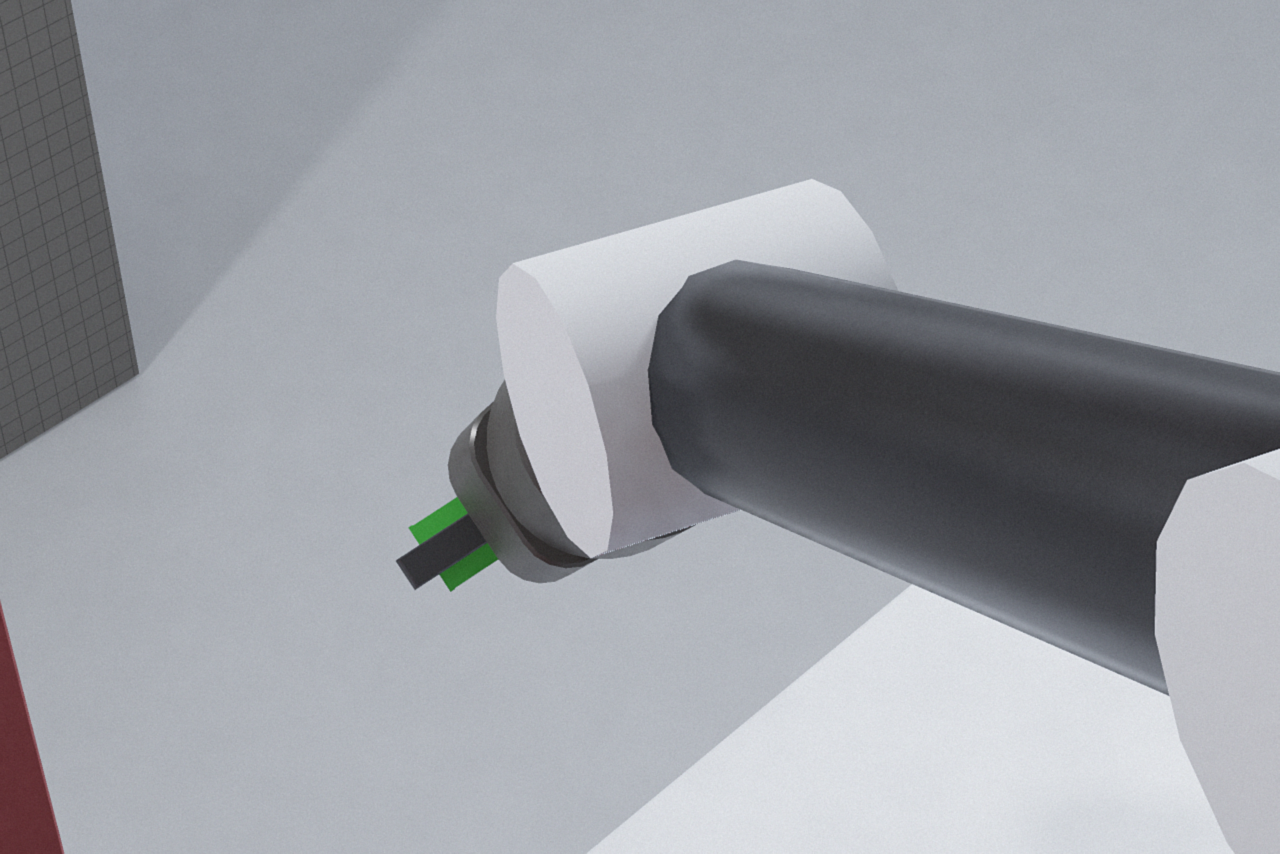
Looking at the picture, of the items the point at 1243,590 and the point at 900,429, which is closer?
the point at 1243,590

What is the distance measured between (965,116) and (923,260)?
0.717 ft

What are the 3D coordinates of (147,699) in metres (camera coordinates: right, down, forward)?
(-0.370, 0.204, 1.960)

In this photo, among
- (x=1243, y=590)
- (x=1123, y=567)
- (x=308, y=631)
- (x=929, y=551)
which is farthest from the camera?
(x=308, y=631)

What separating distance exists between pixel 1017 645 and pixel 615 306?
0.479m

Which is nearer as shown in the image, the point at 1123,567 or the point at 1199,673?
the point at 1199,673

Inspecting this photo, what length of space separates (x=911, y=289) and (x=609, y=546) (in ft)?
5.681

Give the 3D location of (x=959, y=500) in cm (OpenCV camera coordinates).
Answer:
(5.4, 1.2, 44.0)

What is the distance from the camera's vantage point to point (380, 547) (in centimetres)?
207.3

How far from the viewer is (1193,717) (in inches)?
14.26

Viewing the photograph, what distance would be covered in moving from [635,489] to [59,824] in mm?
1391

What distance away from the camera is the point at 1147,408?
1.324 ft

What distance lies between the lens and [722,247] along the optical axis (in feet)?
1.935

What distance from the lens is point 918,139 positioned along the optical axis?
245.3cm

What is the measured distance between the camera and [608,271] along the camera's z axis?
0.584 meters

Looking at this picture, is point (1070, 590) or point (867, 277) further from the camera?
point (867, 277)

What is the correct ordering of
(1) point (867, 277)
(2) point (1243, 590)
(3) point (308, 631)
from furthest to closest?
(3) point (308, 631) → (1) point (867, 277) → (2) point (1243, 590)

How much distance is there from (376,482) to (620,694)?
0.301m

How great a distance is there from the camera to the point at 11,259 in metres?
2.039

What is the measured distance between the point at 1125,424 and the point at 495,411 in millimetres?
323

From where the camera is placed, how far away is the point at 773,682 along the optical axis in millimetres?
1971

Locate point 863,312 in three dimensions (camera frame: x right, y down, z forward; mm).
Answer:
(43, -22, 506)

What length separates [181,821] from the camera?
1.878 m
